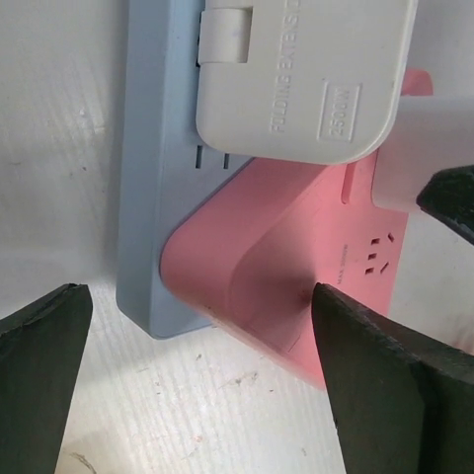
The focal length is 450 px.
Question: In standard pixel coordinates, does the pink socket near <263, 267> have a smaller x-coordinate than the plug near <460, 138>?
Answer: yes

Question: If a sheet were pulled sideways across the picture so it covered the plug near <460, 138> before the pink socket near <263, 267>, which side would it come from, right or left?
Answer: right

